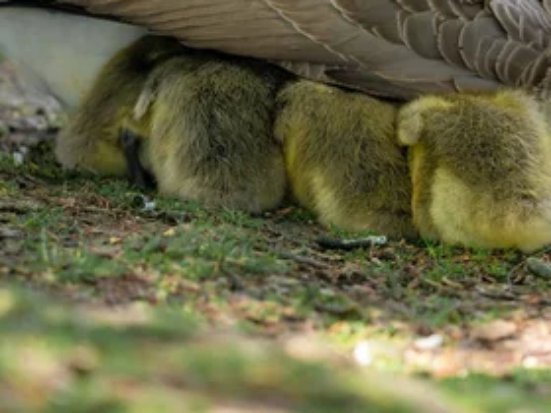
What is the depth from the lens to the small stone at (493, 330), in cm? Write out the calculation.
Edge pixels: (470, 336), (517, 325)
Actual span across the view ≈ 11.4 cm
Span in pixels = √((517 − 470)² + (336 − 325)²) = 48 px
Focal length ≈ 2650 px
Distance from the camera = focal length × actual span ÷ span in pixels = 2650 × 11.4 ÷ 48 = 629.4 cm
